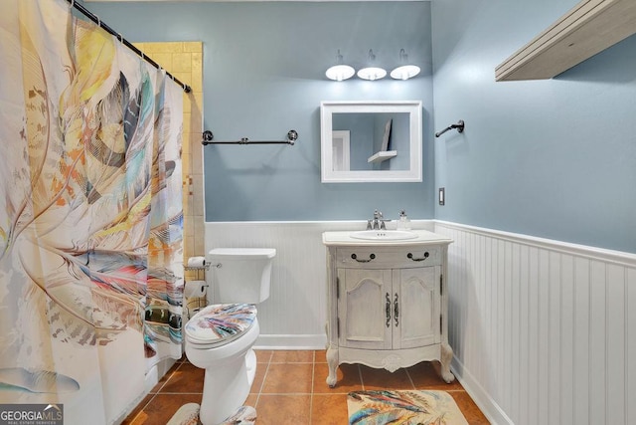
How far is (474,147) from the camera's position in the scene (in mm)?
1428

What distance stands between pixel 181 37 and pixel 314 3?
1020mm

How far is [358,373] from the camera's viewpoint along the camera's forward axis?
5.44 ft

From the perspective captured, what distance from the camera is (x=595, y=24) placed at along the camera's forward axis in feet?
2.04

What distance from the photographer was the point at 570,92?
2.86ft

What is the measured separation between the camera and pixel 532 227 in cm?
104

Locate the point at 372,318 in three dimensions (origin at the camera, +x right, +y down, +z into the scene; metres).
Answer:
(0.31, 0.60, 1.49)

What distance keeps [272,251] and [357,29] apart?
1730 millimetres

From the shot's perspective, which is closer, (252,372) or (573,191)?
(573,191)

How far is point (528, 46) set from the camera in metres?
0.75

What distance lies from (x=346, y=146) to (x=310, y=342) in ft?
4.87

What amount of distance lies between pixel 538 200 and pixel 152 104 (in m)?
1.85

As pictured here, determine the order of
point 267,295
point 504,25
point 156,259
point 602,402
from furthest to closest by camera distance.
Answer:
point 267,295, point 156,259, point 504,25, point 602,402

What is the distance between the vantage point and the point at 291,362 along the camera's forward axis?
181 cm

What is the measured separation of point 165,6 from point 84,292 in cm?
209

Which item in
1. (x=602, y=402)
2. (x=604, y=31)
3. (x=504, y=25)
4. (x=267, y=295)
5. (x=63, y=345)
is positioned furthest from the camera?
(x=267, y=295)

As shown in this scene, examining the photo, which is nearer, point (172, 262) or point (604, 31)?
point (604, 31)

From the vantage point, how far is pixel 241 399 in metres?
1.38

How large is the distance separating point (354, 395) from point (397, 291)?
0.63 meters

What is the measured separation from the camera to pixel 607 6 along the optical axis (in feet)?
1.82

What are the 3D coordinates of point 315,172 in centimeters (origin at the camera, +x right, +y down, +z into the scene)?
(-2, -30, 198)

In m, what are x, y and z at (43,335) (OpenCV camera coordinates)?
(-0.90, 0.40, 0.87)

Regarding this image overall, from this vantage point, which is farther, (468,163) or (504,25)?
(468,163)
